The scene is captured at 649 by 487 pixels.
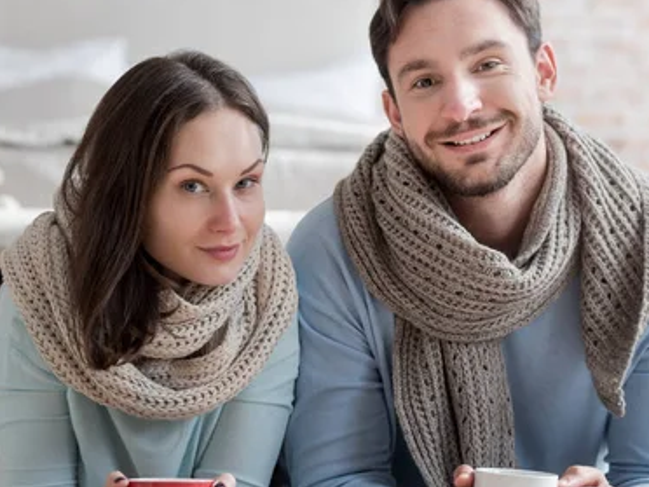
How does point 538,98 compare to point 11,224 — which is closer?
point 538,98

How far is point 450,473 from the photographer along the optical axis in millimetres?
1938

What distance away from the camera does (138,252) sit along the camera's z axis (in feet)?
5.91

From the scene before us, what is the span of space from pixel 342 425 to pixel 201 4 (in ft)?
9.68

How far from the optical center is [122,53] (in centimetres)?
449

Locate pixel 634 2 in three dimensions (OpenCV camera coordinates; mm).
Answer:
(971, -755, 4614)

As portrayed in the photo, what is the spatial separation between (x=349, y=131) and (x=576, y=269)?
4.20 ft

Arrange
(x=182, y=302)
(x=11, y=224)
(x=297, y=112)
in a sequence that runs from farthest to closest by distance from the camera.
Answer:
(x=297, y=112)
(x=11, y=224)
(x=182, y=302)

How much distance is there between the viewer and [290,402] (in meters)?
1.89

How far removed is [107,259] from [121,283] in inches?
1.5

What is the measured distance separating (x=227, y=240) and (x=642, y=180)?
602 mm

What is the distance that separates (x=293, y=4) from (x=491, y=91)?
287 cm

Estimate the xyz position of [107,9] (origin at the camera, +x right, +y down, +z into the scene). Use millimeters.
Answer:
(-681, -733, 4596)

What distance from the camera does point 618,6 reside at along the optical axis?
182 inches

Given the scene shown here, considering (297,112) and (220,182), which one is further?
(297,112)

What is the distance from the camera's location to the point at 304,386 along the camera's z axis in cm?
191

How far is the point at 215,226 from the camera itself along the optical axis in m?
1.74

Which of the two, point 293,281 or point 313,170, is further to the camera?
point 313,170

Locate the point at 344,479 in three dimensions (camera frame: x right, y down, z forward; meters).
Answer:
(0.03, 0.30, 1.85)

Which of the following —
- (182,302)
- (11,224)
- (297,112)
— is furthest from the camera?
(297,112)

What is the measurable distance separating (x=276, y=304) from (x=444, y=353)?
0.24 metres

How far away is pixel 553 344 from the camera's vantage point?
1.94 m

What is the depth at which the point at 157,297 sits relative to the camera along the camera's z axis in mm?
1783
